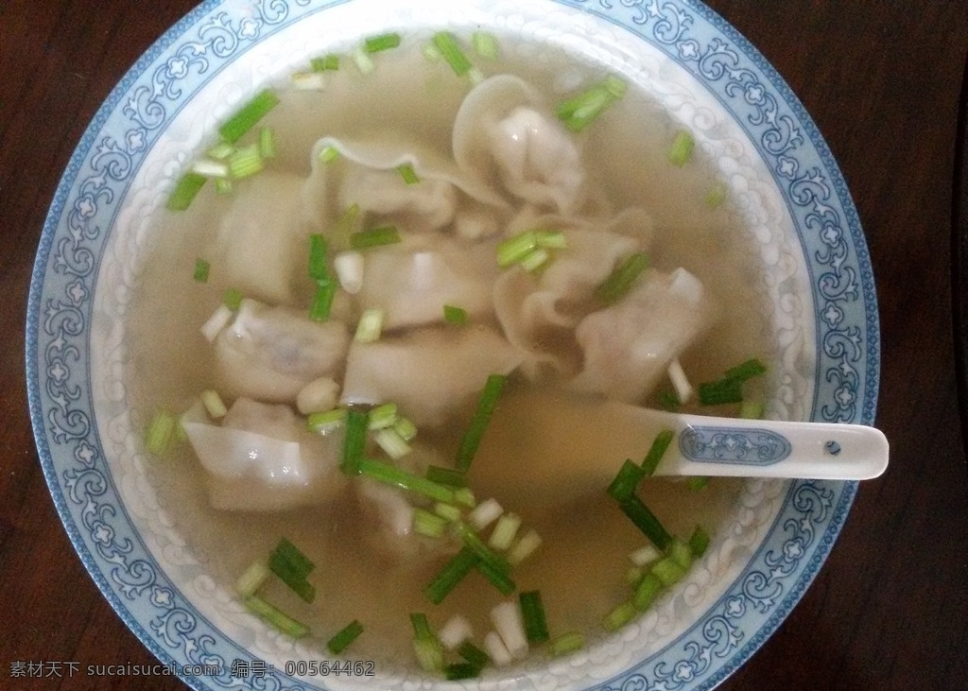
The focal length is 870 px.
Work out how far the white scallion piece at (510,627) is from the dumpling at (389,187).
A. 138 millimetres
B. 63 millimetres
C. 29 millimetres
D. 303 millimetres
A
What distance separates the spoon handle at (771,448) from the chopped green onion at (405,479)?
A. 47 millimetres
B. 102 millimetres
B
camera to the dumpling at (389,187) distance pls
A. 276 millimetres
B. 147 millimetres
A
The ceramic spoon at (621,433) is how far from the camera?
A. 118 millimetres
B. 552 millimetres
C. 256 millimetres
D. 1192 millimetres
C
distance camera the chopped green onion at (405,479)
A. 498 millimetres
B. 254 millimetres
B
